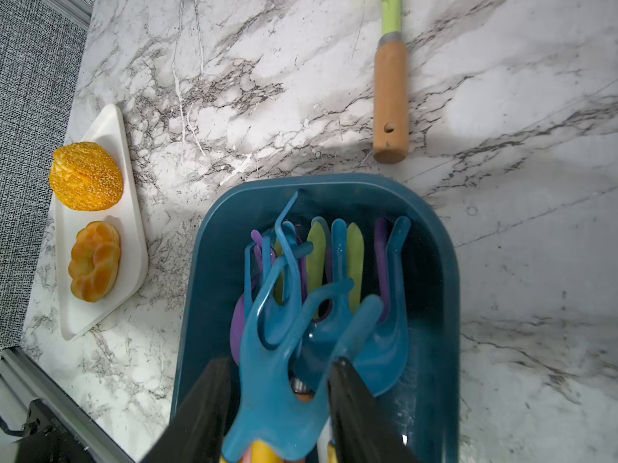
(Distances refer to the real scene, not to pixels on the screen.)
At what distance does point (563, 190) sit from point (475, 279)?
64 millimetres

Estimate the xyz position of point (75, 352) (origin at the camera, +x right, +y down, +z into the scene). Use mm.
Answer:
(-354, 171, 366)

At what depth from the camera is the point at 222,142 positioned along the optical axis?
0.291 metres

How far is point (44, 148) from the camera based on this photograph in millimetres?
534

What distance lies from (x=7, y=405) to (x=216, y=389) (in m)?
0.694

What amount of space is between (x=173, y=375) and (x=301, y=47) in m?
0.342

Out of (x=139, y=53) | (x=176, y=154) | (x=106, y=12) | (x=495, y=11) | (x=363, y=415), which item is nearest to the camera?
(x=363, y=415)

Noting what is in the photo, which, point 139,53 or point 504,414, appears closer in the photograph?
point 504,414

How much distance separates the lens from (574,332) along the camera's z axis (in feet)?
0.509

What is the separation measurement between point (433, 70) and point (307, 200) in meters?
0.132

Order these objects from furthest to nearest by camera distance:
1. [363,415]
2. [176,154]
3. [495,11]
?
[176,154] → [495,11] → [363,415]

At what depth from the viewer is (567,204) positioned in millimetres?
164

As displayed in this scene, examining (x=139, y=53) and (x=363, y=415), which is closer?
(x=363, y=415)

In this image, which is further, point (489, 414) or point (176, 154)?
point (176, 154)

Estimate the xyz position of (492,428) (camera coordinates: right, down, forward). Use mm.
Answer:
(100, 101, 163)

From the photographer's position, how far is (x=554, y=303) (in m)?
0.160

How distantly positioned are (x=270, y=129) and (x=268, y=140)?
12 millimetres

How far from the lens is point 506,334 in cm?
16.6

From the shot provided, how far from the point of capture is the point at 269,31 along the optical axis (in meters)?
0.282

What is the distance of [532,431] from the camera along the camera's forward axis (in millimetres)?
156

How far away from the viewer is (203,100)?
1.037ft

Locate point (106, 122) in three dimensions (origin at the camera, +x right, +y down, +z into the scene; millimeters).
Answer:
(-349, -175, 414)

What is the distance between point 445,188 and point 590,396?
0.392ft
